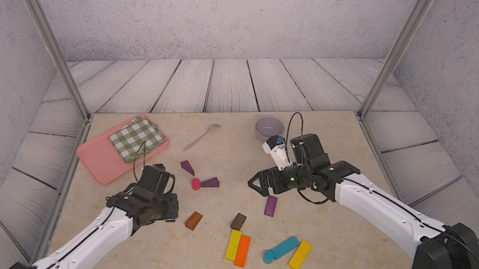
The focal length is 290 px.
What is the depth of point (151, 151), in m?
1.110
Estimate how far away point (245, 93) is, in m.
1.199
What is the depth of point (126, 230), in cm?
56.9
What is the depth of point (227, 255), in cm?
85.2
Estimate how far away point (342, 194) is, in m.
0.580
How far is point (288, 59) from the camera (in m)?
1.087
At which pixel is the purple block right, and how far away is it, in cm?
(272, 202), 95.9 cm
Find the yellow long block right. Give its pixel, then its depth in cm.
(299, 255), 85.0 cm
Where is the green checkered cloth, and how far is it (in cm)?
(139, 134), 115.8 cm
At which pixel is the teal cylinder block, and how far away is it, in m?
(293, 242), 0.886 m
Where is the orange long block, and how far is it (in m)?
(242, 255), 0.856 m
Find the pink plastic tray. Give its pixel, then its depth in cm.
(137, 139), 113.9 cm
